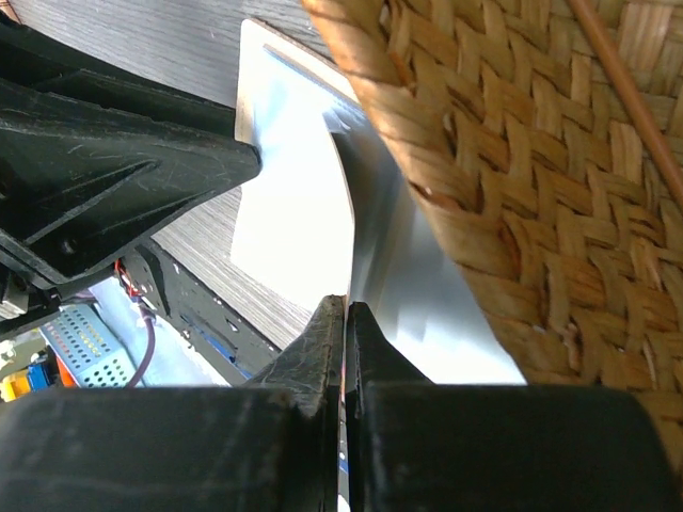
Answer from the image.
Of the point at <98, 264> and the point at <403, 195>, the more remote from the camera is the point at <98, 264>.
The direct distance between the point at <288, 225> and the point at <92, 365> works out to 68.5 cm.
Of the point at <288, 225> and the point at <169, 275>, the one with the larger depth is the point at <169, 275>.
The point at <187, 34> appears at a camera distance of 18.8 cm.
